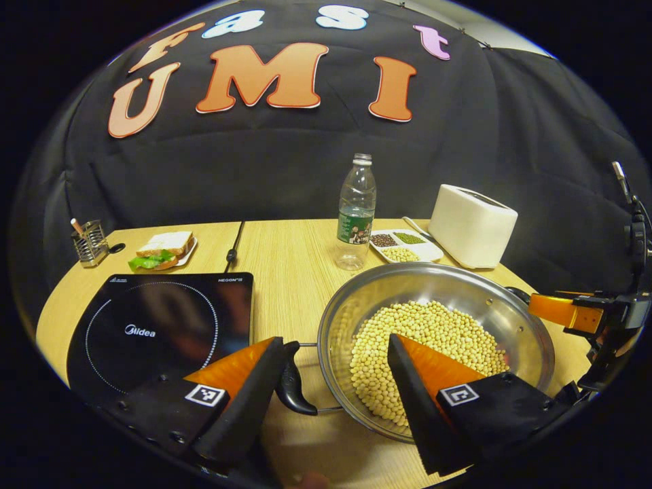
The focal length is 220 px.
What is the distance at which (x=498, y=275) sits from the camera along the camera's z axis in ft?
1.30

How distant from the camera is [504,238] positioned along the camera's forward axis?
36.7 centimetres

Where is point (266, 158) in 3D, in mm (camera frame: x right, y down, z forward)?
(-175, -287, 577)

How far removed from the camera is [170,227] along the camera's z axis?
0.57 metres

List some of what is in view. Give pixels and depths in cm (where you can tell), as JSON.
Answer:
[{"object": "steel pot", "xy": [331, 319]}, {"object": "cable", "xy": [232, 257]}, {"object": "white toaster", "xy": [473, 224], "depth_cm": 38.6}, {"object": "water bottle", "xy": [355, 210]}, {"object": "plate", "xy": [187, 255], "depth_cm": 40.5}, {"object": "black induction cooktop", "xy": [161, 326], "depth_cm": 18.6}]

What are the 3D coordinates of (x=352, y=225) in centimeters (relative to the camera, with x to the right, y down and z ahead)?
(4.5, -3.8, 36.7)

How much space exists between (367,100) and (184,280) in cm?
67.1

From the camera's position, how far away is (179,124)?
17.34 inches

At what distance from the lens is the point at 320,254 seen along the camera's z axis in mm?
471

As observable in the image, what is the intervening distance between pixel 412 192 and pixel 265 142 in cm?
48.7

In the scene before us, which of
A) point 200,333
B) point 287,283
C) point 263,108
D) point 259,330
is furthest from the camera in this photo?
point 263,108

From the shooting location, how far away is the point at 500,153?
510 millimetres

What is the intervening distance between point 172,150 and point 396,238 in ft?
2.34

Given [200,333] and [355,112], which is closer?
[200,333]

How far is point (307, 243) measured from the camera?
515 millimetres

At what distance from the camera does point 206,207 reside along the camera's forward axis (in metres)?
0.62

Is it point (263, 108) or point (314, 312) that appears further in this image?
point (263, 108)

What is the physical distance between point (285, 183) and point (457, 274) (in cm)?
53.7
